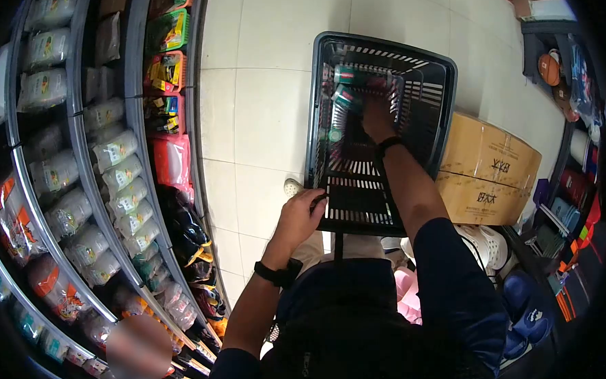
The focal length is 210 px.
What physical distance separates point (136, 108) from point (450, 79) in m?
1.129

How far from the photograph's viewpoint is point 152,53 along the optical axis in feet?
2.429

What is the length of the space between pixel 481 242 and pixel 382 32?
1.048m

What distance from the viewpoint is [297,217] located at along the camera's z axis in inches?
15.72

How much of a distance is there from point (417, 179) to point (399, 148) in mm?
87

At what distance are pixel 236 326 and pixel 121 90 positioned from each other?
101.5cm

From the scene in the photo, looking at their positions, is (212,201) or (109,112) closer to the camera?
(109,112)

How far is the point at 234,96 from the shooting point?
1101mm

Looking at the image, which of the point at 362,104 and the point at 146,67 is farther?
the point at 146,67

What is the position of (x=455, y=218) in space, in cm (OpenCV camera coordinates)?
(47.3, 10.0, 52.0)

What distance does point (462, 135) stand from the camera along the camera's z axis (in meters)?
0.417

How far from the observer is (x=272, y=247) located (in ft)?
1.306

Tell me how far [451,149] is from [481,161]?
136mm

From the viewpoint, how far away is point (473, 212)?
516 mm

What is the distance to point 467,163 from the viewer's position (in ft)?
1.477

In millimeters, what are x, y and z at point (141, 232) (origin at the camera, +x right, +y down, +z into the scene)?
(-831, 241, 840)

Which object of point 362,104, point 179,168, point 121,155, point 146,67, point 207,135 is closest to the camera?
point 362,104

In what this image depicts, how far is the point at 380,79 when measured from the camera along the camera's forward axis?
512 mm

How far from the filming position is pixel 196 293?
178.0 cm

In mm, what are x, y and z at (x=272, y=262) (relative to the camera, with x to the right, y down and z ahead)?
(-57, 139, 378)

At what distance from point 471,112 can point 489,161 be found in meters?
0.830

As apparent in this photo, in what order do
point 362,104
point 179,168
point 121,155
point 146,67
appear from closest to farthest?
1. point 362,104
2. point 121,155
3. point 146,67
4. point 179,168

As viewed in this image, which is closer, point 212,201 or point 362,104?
point 362,104
